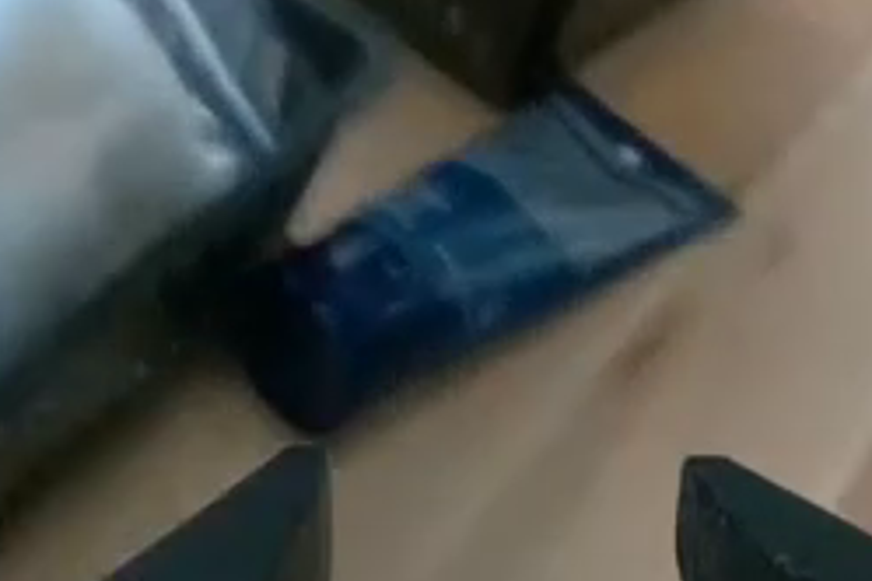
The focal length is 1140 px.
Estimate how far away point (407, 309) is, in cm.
17.4
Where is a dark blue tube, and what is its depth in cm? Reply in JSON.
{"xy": [467, 264], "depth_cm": 18.2}
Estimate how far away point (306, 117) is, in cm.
15.8
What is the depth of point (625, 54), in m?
0.25
